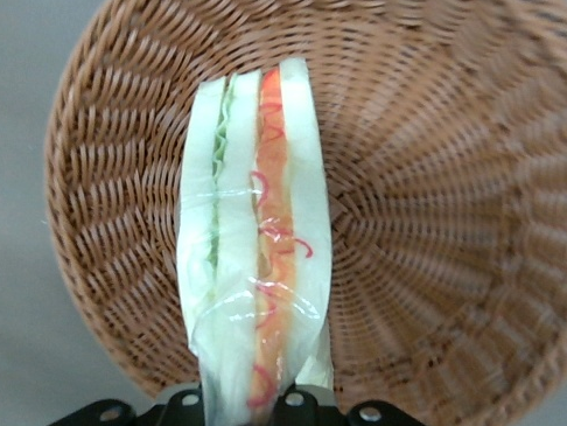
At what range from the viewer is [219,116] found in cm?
16.0

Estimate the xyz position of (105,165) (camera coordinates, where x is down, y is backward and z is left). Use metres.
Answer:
(-0.028, -0.263, 0.103)

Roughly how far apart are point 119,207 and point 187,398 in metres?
0.18

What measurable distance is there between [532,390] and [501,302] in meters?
0.05

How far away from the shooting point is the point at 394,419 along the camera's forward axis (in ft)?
0.35

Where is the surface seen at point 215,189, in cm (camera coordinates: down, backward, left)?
(-0.7, -14.4, 2.2)

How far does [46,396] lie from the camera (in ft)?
1.21

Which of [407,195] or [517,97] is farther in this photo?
[407,195]

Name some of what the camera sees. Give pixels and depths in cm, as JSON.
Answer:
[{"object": "sandwich", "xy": [254, 236], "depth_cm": 13.7}, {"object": "basket", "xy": [462, 166], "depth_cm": 24.2}]

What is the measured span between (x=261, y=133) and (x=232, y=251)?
0.04m

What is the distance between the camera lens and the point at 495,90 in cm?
22.4

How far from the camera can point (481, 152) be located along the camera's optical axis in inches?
9.35

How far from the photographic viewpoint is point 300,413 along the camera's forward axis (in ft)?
0.36

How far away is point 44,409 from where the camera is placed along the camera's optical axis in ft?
1.22

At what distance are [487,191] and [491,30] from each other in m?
0.08

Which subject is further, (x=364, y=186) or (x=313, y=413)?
(x=364, y=186)

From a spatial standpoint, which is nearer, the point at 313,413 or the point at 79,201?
the point at 313,413

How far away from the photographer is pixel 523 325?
0.23 meters
